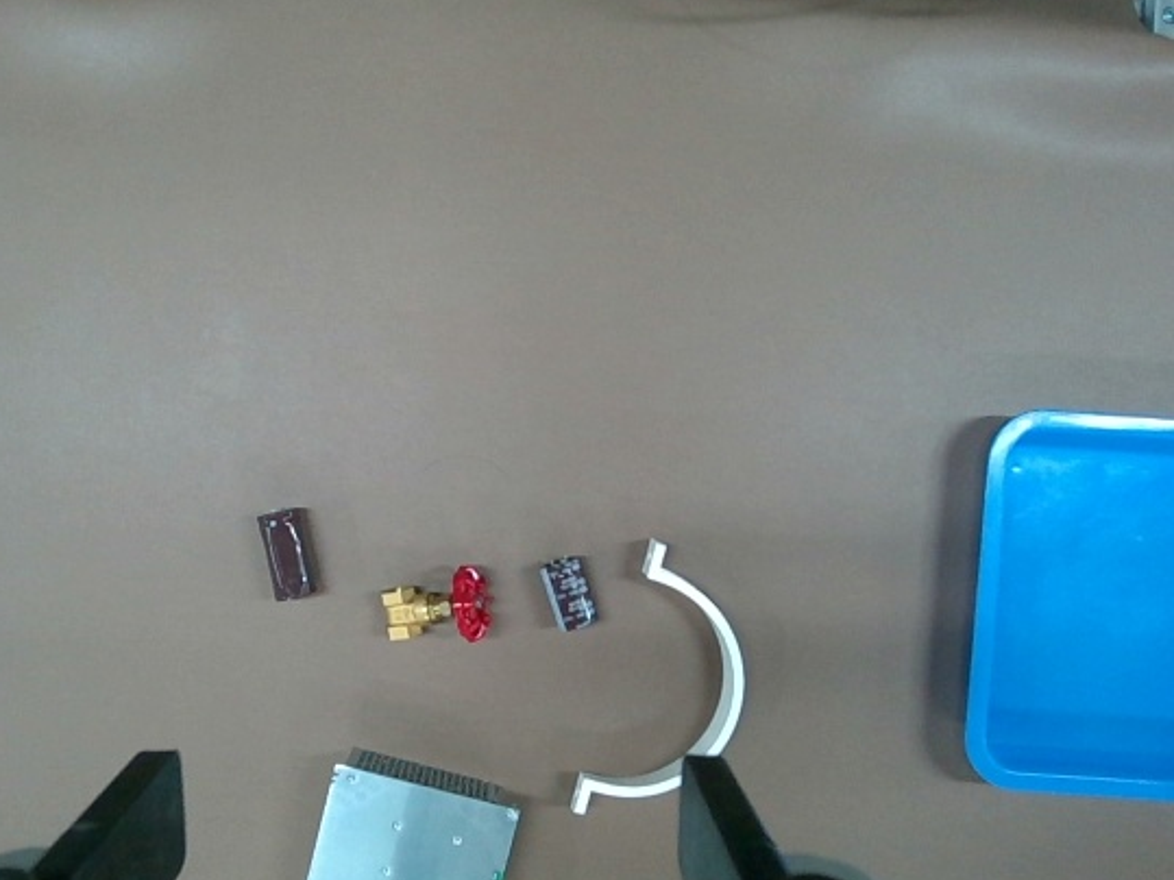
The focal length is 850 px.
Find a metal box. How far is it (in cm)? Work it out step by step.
Position in the image: (417, 837)
Edge pixels: (320, 821), (506, 868)
Size in the image = √((506 − 320)² + (868 − 821)²) = 192 px
Real size ≈ 13.1 cm
Distance from the camera = focal length × real size ÷ size in the image = 850 × 13.1 ÷ 192 = 58.0 cm
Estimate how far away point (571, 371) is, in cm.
60.3
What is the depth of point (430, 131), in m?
0.599
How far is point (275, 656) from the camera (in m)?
0.610
